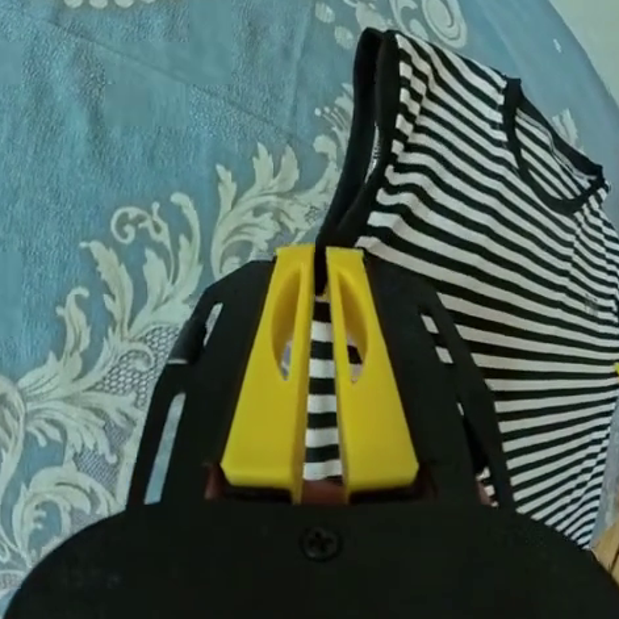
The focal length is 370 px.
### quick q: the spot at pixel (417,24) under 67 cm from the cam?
yes

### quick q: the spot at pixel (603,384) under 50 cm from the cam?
no

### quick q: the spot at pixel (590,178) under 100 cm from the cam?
yes

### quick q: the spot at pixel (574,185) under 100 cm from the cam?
yes

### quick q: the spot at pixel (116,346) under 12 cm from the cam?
no

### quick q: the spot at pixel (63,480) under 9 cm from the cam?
no

